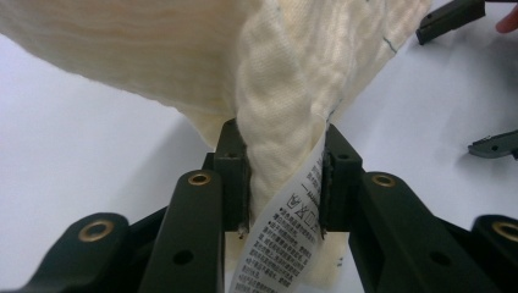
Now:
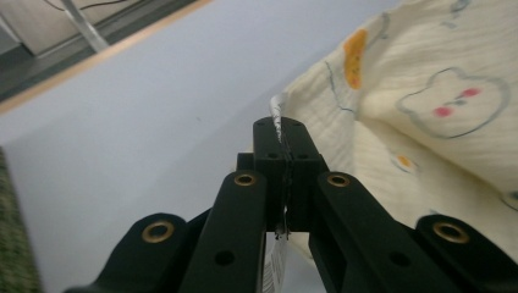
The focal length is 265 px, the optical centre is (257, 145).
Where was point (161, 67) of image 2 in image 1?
out of view
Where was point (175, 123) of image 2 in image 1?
out of view
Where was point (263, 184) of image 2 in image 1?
on the gripper
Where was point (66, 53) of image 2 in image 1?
out of view
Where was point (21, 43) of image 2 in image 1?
out of view
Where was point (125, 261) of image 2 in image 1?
on the gripper
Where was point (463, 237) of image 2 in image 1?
on the gripper
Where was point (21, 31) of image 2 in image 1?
out of view
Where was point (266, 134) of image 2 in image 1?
on the gripper
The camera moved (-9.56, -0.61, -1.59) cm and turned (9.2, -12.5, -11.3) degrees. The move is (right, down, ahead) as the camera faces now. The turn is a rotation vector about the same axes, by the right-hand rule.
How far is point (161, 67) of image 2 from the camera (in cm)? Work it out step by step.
Match in image 1: out of view, so can't triangulate
Depth by eye ~ 25.6 cm
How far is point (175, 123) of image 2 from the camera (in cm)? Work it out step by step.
Match in image 1: out of view, so can't triangulate
Depth by eye ~ 22.1 cm
